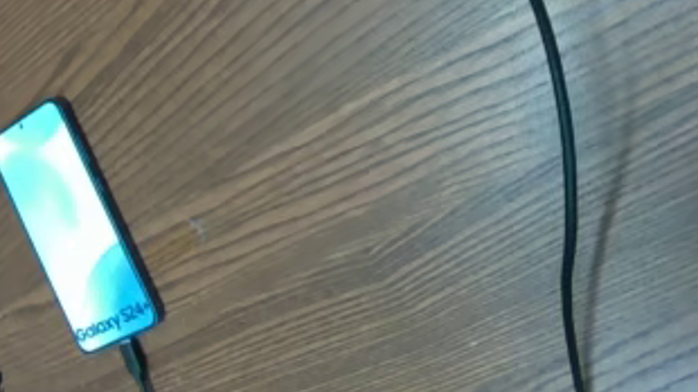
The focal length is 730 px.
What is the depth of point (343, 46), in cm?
38.6
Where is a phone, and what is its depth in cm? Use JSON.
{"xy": [41, 154], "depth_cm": 46.9}
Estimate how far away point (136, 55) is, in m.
0.44
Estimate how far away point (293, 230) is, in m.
0.41
